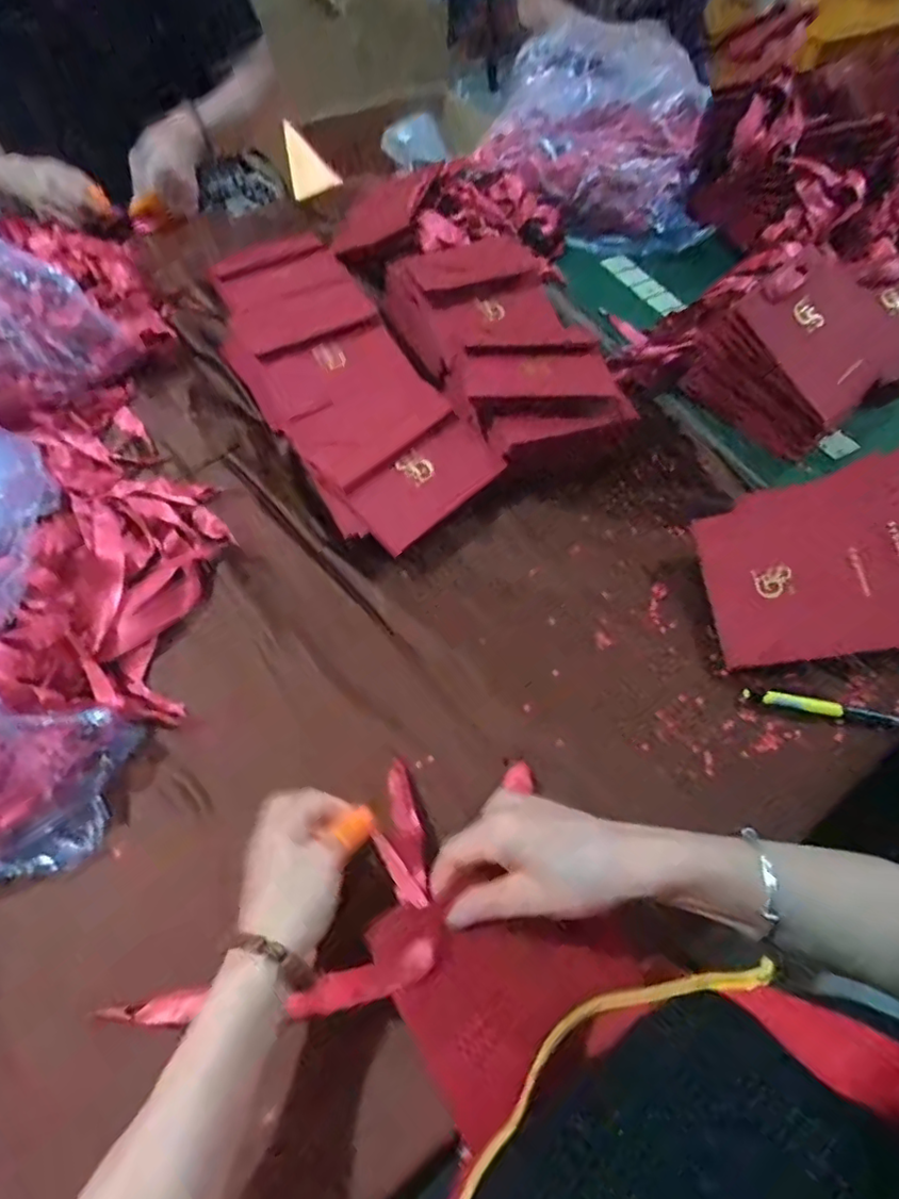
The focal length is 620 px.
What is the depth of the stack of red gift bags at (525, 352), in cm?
65.6
